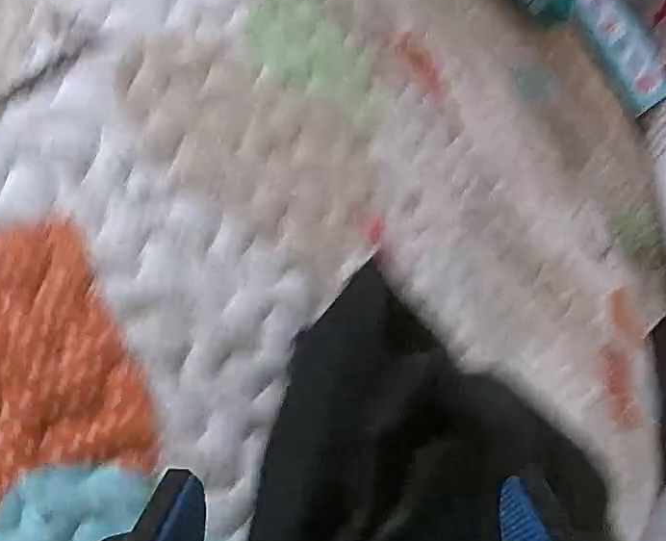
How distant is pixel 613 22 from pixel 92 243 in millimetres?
684

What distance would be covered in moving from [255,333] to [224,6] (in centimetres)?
15.1

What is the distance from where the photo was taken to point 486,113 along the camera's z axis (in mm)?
454

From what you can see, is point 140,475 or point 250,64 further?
point 250,64

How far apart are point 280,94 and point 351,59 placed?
82 millimetres

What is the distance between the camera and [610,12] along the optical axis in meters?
0.617

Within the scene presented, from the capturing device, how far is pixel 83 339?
0.145m

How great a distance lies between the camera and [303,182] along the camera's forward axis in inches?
9.35

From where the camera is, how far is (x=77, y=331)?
0.475ft

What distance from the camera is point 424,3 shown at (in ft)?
1.465

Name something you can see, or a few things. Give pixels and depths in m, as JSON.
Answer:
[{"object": "quilted bedspread", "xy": [70, 218], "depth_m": 0.156}]

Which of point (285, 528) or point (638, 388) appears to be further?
point (638, 388)

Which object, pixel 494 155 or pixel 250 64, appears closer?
pixel 250 64

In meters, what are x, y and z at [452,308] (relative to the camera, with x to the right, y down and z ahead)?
(0.065, 0.020, 0.315)

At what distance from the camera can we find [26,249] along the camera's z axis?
144mm

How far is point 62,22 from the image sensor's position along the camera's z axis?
18.5 centimetres

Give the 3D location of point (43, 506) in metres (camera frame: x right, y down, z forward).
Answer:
(-0.069, 0.054, 0.119)

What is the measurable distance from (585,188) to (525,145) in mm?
159
